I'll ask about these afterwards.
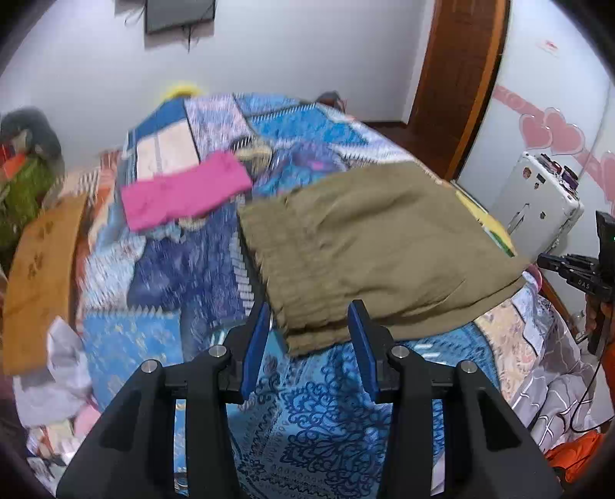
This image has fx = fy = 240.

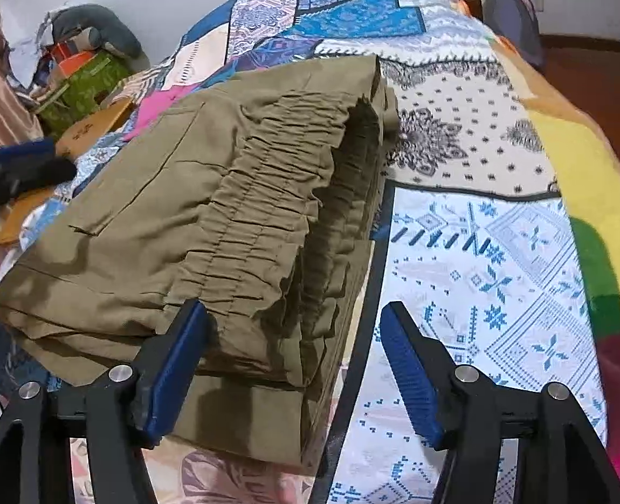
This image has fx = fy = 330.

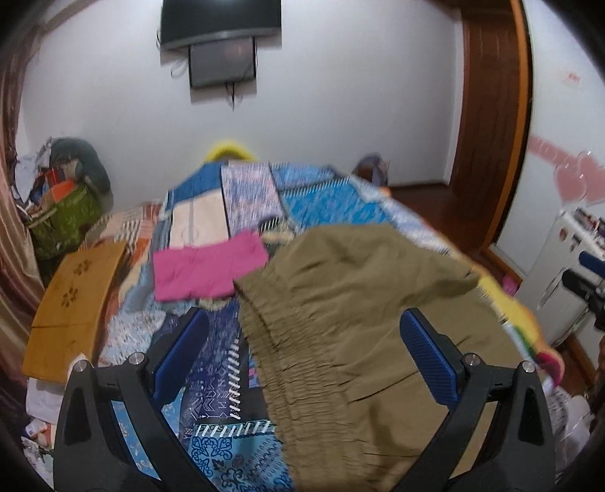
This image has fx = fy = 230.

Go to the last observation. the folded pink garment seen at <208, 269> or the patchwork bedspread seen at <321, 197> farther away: the patchwork bedspread
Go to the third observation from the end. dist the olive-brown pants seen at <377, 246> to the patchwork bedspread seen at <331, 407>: 6 in
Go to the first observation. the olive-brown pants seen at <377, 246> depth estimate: 9 in
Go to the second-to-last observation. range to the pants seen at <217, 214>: 5 in
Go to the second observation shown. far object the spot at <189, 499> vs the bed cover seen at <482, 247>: the bed cover seen at <482, 247>
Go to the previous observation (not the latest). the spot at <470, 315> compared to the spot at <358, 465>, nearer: the spot at <358, 465>
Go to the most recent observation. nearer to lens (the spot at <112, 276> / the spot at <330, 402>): the spot at <330, 402>
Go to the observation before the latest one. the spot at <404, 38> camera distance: 15 in
